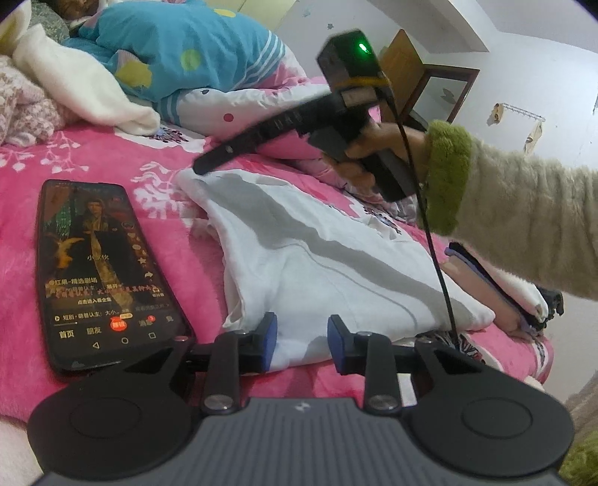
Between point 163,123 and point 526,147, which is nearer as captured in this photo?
point 163,123

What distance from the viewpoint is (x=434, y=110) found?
2849 millimetres

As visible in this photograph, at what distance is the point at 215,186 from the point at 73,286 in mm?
168

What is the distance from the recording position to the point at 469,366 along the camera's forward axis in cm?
7.0

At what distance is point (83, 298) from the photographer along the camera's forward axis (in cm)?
10.4

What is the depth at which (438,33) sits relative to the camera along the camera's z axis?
2199mm

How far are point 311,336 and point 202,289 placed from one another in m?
0.072

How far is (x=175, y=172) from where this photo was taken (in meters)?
0.314

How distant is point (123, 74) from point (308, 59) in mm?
2646

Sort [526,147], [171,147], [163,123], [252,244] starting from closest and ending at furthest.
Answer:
[252,244] < [171,147] < [163,123] < [526,147]

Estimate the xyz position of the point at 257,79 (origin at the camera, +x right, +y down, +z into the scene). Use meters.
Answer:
(-0.118, -0.458, 0.626)

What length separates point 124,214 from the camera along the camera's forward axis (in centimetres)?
17.4

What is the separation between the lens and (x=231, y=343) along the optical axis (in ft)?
0.302

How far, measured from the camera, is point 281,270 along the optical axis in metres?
0.188

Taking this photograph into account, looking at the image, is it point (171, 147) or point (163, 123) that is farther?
point (163, 123)

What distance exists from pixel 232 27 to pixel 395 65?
2688 millimetres

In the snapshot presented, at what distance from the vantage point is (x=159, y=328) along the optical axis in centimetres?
12.1

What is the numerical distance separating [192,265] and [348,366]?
0.127 m

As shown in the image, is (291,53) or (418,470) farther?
(291,53)

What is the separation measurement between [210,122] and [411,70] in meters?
3.029

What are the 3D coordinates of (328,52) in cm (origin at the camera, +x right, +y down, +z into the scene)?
(2.5, -18.8, 21.1)

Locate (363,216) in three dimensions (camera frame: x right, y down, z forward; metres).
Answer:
(0.151, -0.092, 0.673)

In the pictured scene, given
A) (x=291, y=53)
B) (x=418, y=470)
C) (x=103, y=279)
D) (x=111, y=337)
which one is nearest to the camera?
(x=418, y=470)
